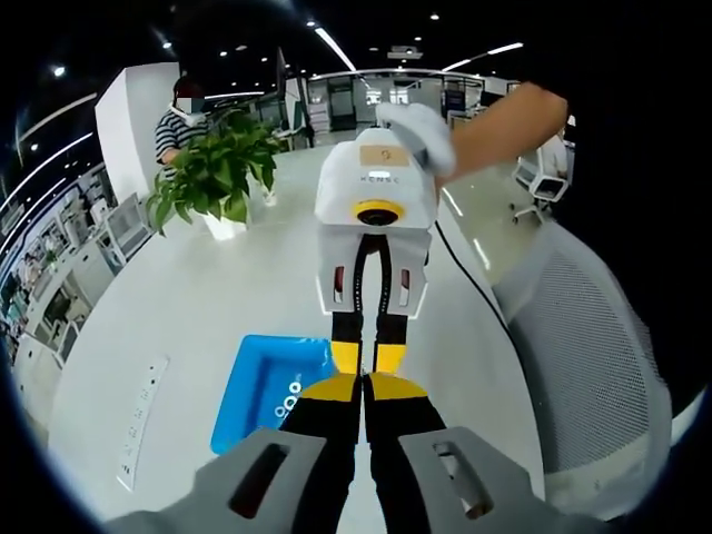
If you measured from the camera, would the surface at [316, 72] or the surface at [485, 219] be closer?

surface at [485, 219]

whats closer to the camera the surface at [407, 389] or the surface at [485, 337]

surface at [407, 389]

Could you work out the distance between the surface at [485, 337] and the surface at [518, 195]? Report lengths in m. Roughly is fine. Digits only.

3.1

i need the depth for the surface at [324, 86]
Report lengths in m. Roughly is fine. Digits only.

4.5

How far into the scene is the surface at [513, 352], counting from the camera? Report lengths in m. Roughly is fine. Digits only.

0.3

What depth would a depth sensor at the camera report for the surface at [518, 195]? Report lengths in m. Roughly is fine. Digits only.

2.5

